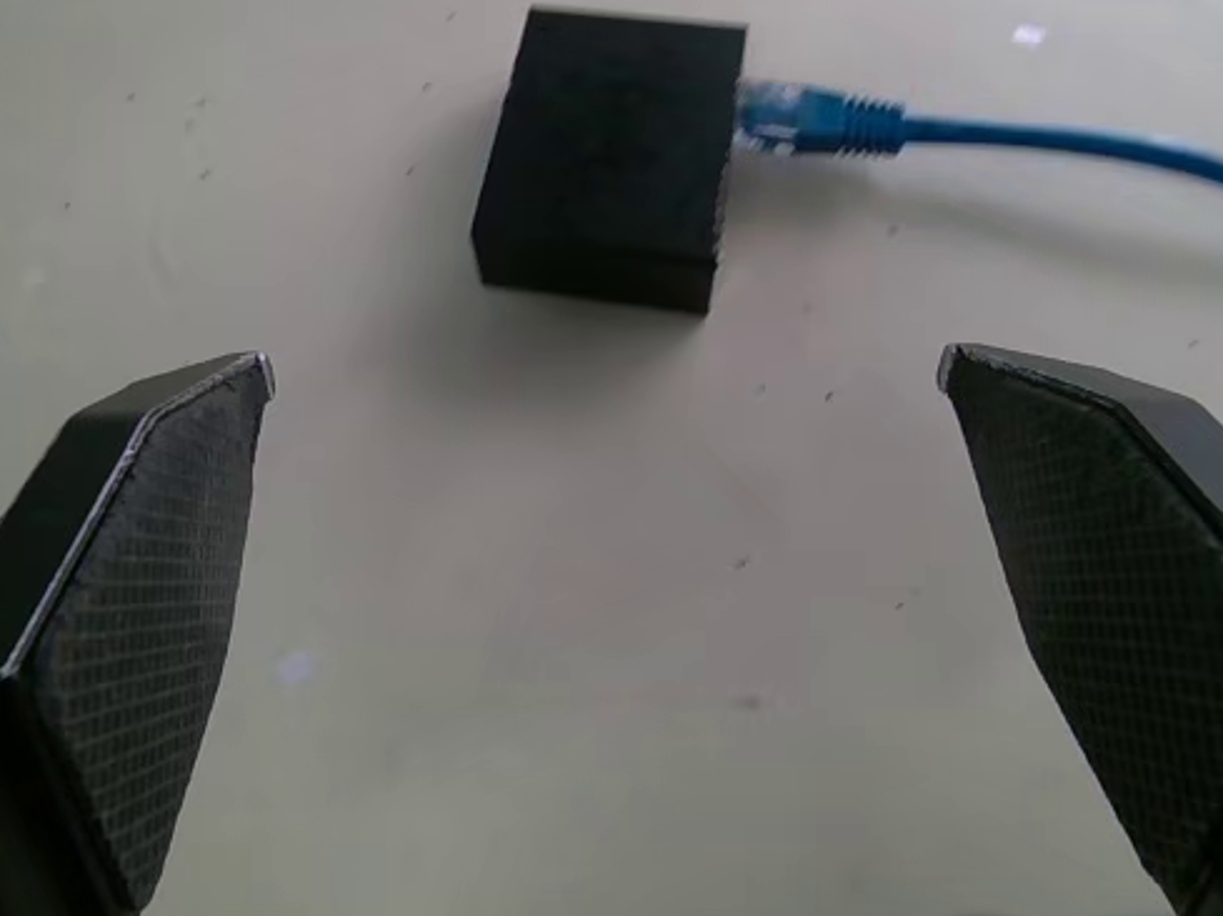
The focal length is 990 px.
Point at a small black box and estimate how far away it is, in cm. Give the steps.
Position in the image: (608, 158)
Endpoints: (587, 297), (624, 19)
Apparent span = sqrt((624 - 587)**2 + (297 - 19)**2) = 280 px
Actual span ~ 5.1 cm
Depth = focal length * actual span / apparent span = 990 * 5.1 / 280 = 18.0 cm
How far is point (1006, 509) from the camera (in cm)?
9.0
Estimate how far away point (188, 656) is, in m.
0.076
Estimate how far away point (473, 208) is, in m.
0.184
